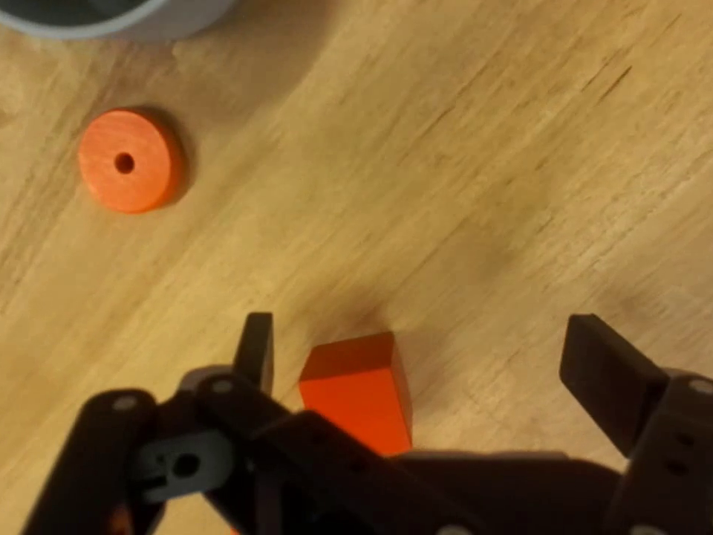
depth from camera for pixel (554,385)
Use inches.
8 inches.
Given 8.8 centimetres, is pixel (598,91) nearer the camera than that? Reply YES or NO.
NO.
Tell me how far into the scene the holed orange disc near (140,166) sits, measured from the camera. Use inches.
7 inches.
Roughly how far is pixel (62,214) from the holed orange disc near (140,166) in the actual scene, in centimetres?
4 centimetres.
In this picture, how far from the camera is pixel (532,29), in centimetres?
17 centimetres.
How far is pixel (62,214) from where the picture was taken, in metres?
0.20 metres.
